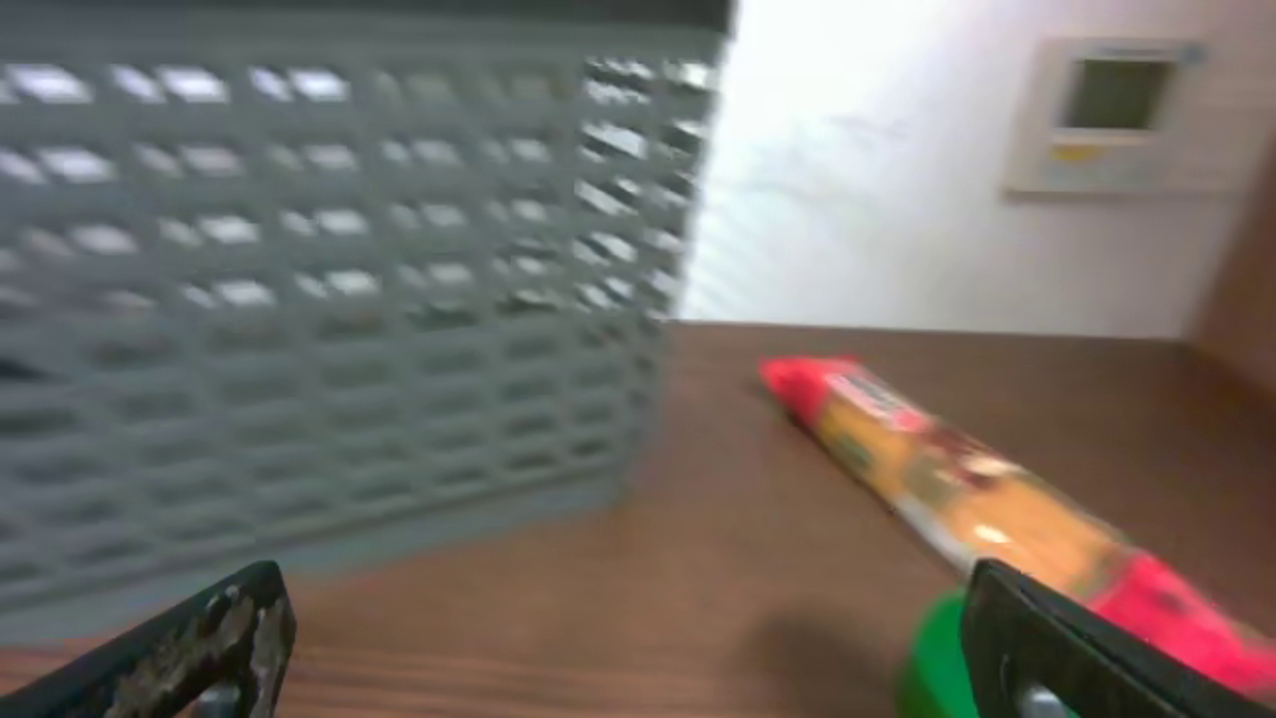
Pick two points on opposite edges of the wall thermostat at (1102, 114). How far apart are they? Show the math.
Actual span ≈ 13.3 cm
Endpoints: (1022, 111), (1176, 118)
Apparent span = √((1176 − 1022)² + (118 − 111)²) = 154 px
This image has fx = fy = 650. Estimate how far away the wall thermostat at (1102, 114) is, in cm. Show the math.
Distance = focal length × actual span ÷ apparent span = 650 × 13.3 ÷ 154 = 56.1 cm
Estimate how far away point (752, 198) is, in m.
0.585
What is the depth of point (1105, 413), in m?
0.510
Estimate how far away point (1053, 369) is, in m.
0.575
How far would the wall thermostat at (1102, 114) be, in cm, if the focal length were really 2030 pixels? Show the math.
Distance = focal length × actual span ÷ apparent span = 2030 × 13.3 ÷ 154 = 175.3 cm
